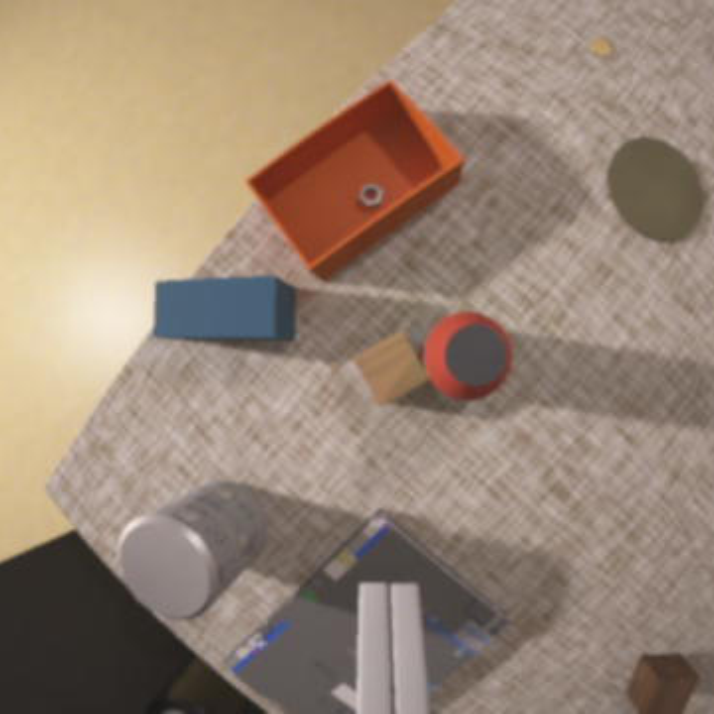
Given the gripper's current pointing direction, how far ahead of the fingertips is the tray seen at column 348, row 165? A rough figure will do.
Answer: Close to 31 centimetres.
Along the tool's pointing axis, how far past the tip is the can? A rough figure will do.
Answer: About 11 centimetres.
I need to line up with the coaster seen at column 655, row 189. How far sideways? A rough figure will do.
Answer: 23 centimetres to the right, more or less.
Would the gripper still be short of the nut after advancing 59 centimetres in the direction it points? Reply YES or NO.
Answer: NO
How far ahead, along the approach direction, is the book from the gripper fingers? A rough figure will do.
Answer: 15 centimetres more.
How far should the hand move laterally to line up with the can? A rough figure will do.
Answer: Probably 11 centimetres to the left.
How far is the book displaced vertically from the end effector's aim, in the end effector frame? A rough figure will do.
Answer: Jog 23 centimetres down.
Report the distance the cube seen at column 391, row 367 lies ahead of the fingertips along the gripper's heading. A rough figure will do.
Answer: I'd say 21 centimetres.
